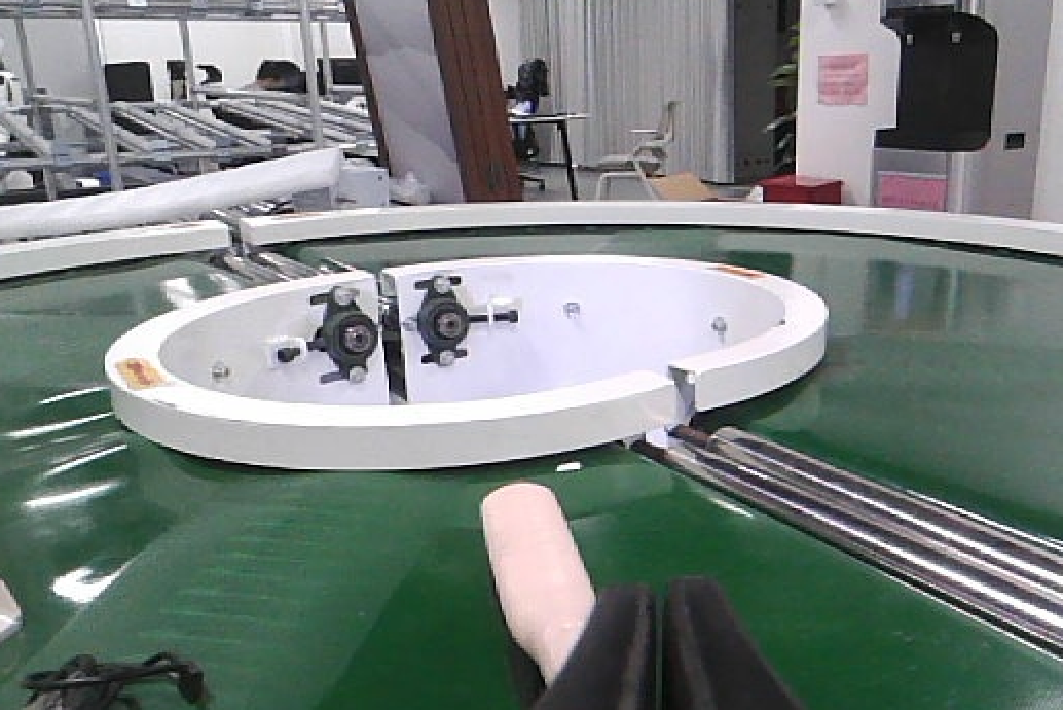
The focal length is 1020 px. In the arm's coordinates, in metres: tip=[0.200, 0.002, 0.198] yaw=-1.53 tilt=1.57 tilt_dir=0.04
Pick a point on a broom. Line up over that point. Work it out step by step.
Broom: at (533, 546)
Where the gripper would land: below the image
Error right in the image ≈ -0.049 m
Error up in the image ≈ 0.296 m
Image right, in the arm's axes = (cos(yaw), sin(yaw)) = (cos(-1.53), sin(-1.53)) = (0.041, -0.999)
Image up, in the arm's axes = (-sin(yaw), cos(yaw)) = (0.999, 0.041)
Move = error right × image right + error up × image up = -0.049 × (0.041, -0.999) + 0.296 × (0.999, 0.041) = (0.294, 0.061) m
Goal = tip + move = (0.200, 0.002) + (0.294, 0.061) = (0.494, 0.063) m
Distance to move = √(0.294² + 0.061²) = 0.300 m
Lined up before the move (within 0.02 m)? 0.300 ≥ 0.02, so no
